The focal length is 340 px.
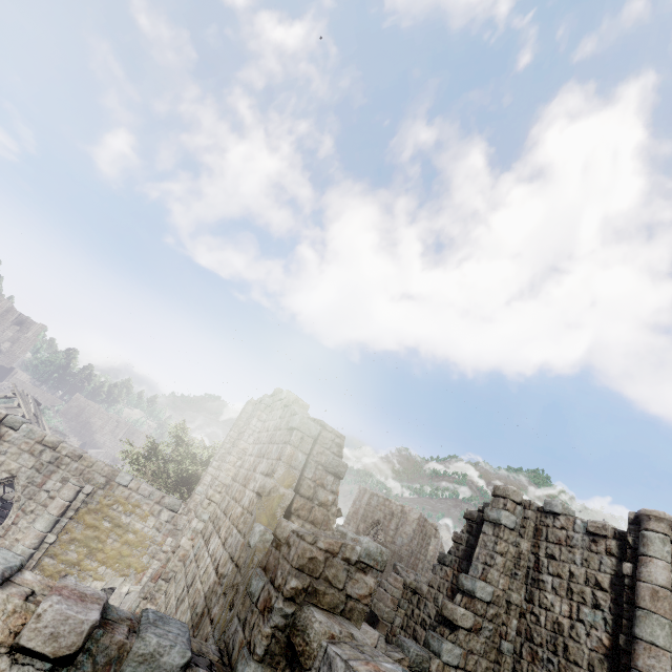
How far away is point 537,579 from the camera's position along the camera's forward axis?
10.9 m

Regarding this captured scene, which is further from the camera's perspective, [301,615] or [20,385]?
[20,385]

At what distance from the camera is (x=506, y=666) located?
10133mm

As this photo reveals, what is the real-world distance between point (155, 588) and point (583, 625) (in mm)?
12888

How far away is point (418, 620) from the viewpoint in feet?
44.4

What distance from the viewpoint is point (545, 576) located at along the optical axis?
1075 centimetres

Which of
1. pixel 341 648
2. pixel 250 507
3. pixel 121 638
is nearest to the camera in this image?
pixel 341 648

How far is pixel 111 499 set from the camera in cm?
1524

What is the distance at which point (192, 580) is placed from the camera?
366 inches

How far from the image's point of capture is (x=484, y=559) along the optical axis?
1150 centimetres

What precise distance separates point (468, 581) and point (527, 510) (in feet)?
10.7

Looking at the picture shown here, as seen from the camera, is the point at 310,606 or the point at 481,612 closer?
the point at 310,606

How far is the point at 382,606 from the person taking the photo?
1438 centimetres

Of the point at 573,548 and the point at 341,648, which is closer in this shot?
the point at 341,648

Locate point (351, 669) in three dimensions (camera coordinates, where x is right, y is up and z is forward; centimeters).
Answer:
(14, -315, 317)

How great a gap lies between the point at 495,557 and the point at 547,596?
1.63 m

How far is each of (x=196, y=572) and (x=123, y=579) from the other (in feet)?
27.8

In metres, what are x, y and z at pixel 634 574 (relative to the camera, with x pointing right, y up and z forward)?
(7.85, -6.28, 8.83)

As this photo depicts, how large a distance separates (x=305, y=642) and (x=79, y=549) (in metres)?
15.9

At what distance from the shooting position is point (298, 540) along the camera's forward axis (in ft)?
15.7

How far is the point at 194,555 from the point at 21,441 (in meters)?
10.2

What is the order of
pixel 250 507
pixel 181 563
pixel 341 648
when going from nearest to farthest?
1. pixel 341 648
2. pixel 250 507
3. pixel 181 563

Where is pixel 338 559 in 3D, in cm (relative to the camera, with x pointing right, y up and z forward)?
(4, -315, 474)
